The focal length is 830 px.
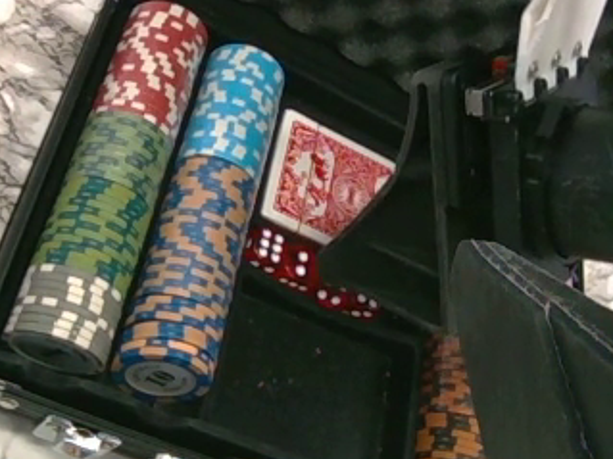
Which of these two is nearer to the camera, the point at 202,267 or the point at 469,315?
the point at 469,315

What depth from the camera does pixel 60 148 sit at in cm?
34.1

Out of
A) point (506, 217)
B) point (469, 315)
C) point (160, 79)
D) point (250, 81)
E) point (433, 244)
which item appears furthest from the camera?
point (250, 81)

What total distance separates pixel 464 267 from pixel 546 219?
14.2 cm

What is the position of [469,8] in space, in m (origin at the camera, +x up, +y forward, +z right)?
(0.110, 0.409, 0.080)

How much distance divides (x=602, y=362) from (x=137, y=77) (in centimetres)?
29.2

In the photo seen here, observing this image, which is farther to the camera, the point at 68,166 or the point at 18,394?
the point at 68,166

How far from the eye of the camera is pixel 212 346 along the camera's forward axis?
1.084 feet

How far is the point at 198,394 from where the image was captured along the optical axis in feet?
1.099

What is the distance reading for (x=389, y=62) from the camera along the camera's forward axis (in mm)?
436

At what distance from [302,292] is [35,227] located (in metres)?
0.129

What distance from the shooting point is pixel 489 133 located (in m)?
0.280

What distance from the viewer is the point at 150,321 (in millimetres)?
322

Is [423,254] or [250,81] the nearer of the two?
[423,254]

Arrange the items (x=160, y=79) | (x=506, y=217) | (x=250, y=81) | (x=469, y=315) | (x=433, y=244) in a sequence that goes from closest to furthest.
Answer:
(x=469, y=315), (x=506, y=217), (x=433, y=244), (x=160, y=79), (x=250, y=81)

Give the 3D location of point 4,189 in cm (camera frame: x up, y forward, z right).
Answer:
(1.8, 35.3, -13.1)

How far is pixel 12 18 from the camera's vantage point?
38.5cm

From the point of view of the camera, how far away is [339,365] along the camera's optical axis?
402mm

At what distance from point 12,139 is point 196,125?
8.3cm

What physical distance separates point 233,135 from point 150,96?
4.1cm

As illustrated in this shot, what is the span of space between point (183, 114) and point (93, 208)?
74 millimetres

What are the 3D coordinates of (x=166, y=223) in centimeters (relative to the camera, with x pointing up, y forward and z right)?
(0.3, 34.7, -5.9)

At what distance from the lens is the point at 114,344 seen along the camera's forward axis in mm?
327
